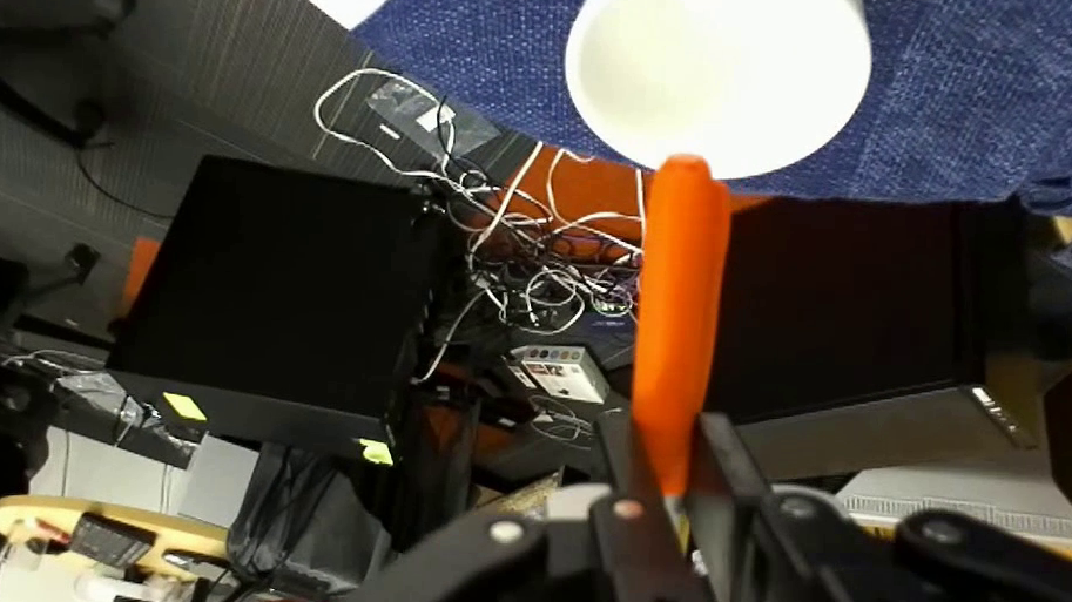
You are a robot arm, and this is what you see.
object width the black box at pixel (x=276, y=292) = 0.55 meters
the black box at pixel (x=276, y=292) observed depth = 1.63 meters
